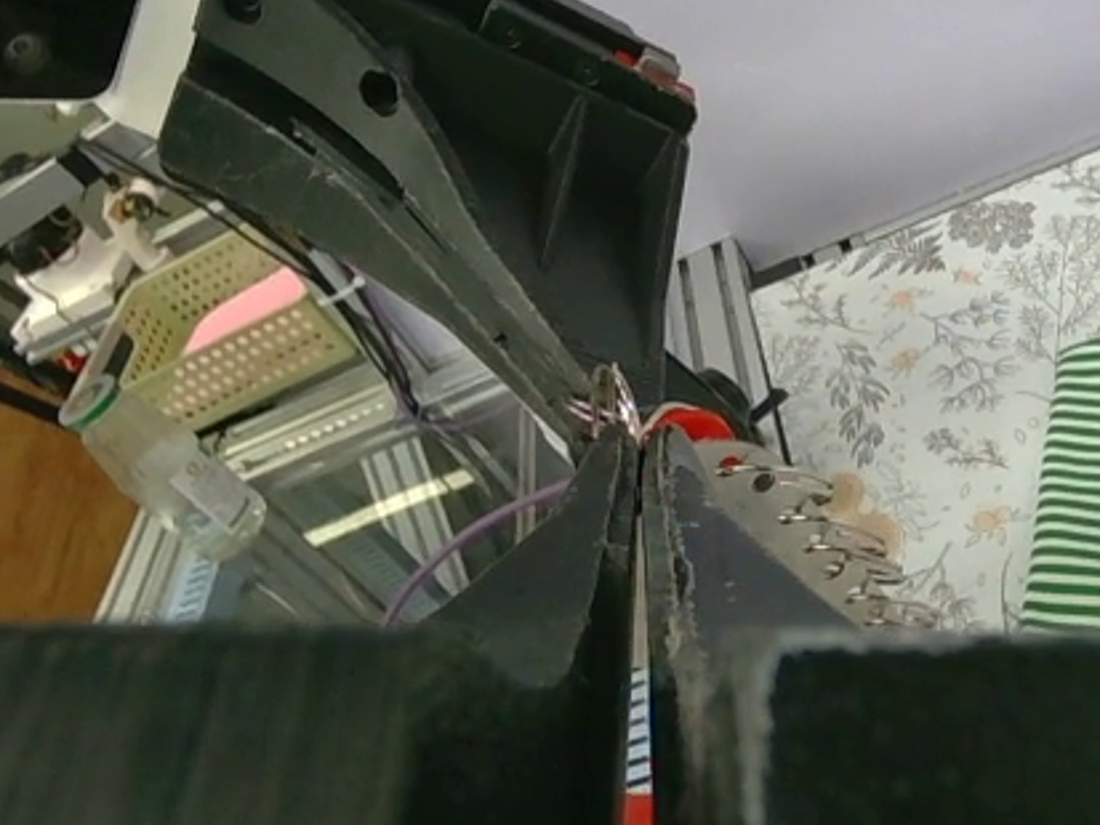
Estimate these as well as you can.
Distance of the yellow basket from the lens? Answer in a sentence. From the lens, the yellow basket is about 978 mm away.
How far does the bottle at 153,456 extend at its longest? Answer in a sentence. Judging from the image, the bottle at 153,456 is about 172 mm long.
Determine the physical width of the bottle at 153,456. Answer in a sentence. A gripper closing on the bottle at 153,456 needs an opening of about 62 mm.
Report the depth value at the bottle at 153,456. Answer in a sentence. Seen from the camera, the bottle at 153,456 lies at a depth of 771 mm.
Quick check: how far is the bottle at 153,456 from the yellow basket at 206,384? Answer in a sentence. The yellow basket at 206,384 lies at a distance from the bottle at 153,456 of about 215 mm.
